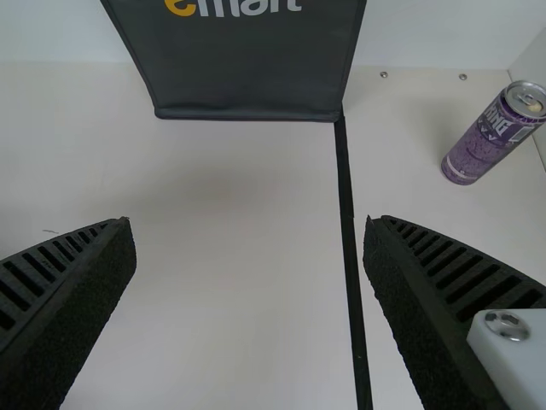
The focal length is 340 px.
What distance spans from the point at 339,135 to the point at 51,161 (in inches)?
17.45

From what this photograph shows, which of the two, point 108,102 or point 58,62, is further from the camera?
point 58,62

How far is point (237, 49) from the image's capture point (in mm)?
420

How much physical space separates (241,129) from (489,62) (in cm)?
45.5

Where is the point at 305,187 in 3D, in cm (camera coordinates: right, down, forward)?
(4.7, -2.5, 48.9)

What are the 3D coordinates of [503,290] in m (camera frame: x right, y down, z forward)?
(0.053, 0.020, 0.076)

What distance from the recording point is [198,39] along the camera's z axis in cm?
40.6

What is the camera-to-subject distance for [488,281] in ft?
0.252

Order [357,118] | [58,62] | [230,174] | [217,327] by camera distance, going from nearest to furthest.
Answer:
1. [217,327]
2. [230,174]
3. [357,118]
4. [58,62]

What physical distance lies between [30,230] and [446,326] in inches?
21.13

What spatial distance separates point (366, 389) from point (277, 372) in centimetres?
10.3

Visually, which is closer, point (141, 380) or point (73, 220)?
point (141, 380)

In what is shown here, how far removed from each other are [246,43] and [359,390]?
43.2 centimetres

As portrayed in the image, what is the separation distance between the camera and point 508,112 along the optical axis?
1.202 ft

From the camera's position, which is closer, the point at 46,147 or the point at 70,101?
the point at 46,147

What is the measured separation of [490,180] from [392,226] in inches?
19.32

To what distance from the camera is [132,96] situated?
0.558m

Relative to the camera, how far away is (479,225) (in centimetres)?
46.8

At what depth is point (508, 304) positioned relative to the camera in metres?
0.070

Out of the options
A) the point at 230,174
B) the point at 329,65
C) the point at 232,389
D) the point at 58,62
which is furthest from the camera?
the point at 58,62

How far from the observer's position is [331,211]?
47.4 centimetres

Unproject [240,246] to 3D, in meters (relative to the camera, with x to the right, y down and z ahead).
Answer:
(-0.045, 0.056, 0.450)

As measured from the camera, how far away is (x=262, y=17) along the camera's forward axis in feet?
1.246
